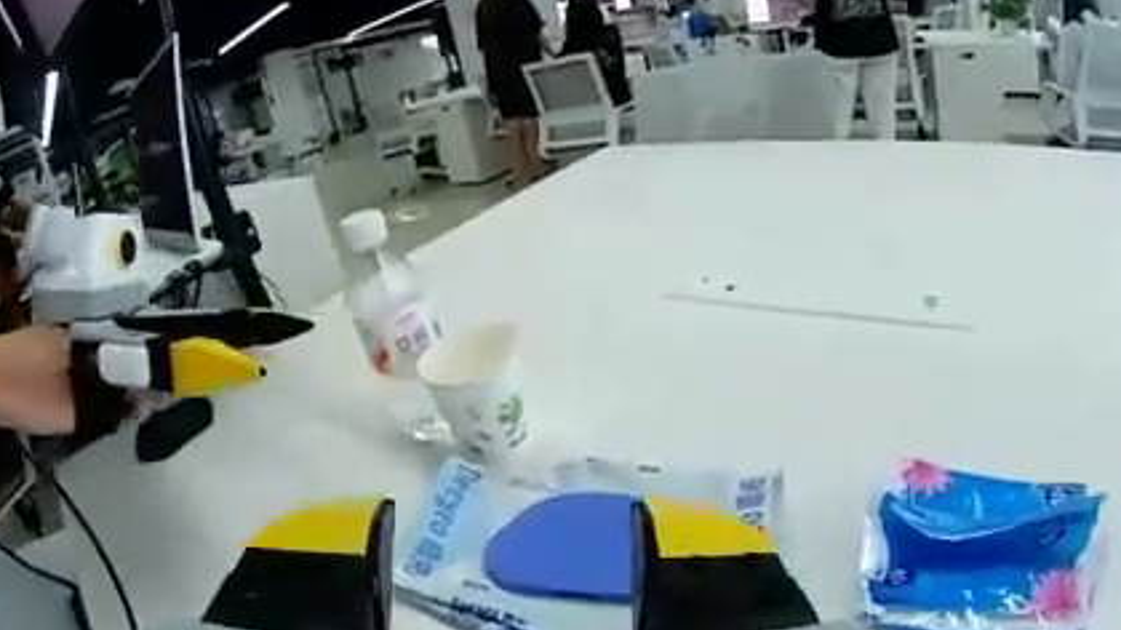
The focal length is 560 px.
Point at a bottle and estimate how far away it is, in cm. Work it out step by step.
Location: (388, 302)
Edges: (361, 340), (430, 314)
Apparent span = √((430 - 361)² + (340 - 314)²) = 74 px
True span ≈ 5.3 cm
Distance from the camera = focal length · true span / apparent span = 560 · 5.3 / 74 = 40.1 cm
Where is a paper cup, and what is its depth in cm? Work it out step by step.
Location: (471, 375)
Edges: (465, 333), (480, 458)
Apparent span = √((480 - 465)² + (458 - 333)²) = 126 px
True span ≈ 8.7 cm
Distance from the camera = focal length · true span / apparent span = 560 · 8.7 / 126 = 38.7 cm
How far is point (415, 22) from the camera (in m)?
5.449
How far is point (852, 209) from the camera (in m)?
0.605
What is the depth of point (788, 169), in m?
0.808
